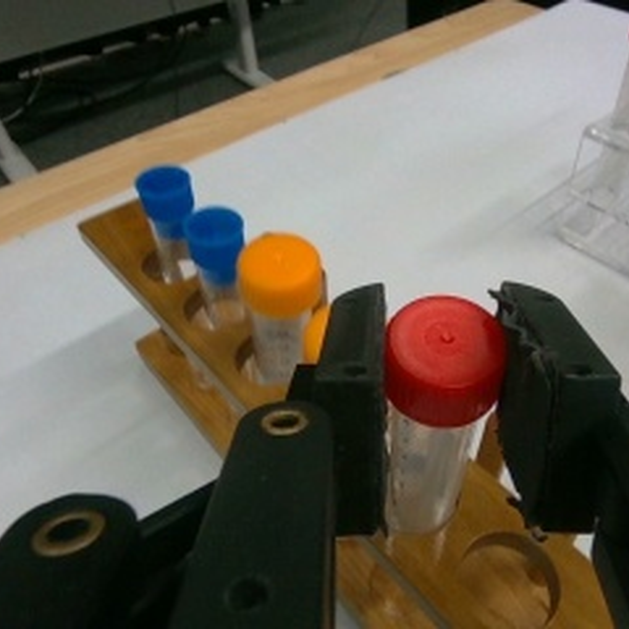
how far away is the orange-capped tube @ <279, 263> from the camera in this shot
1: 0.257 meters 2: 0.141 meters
2: 0.141 meters
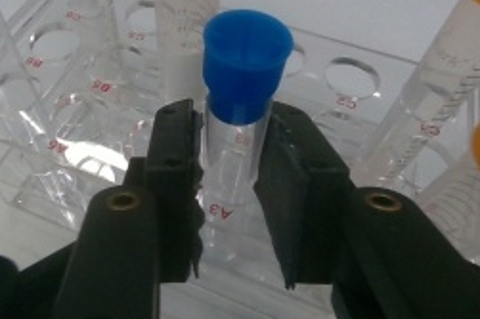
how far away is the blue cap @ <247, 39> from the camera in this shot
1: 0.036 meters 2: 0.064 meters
2: 0.064 meters
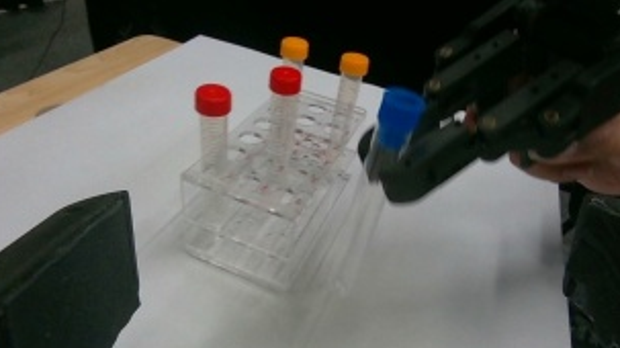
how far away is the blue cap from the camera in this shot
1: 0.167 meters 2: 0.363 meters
1: 0.167 meters
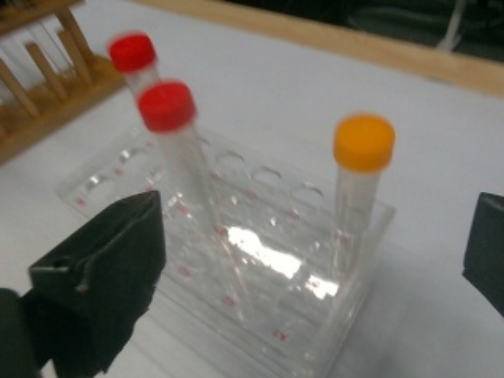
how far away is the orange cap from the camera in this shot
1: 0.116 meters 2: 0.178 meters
1: 0.116 meters
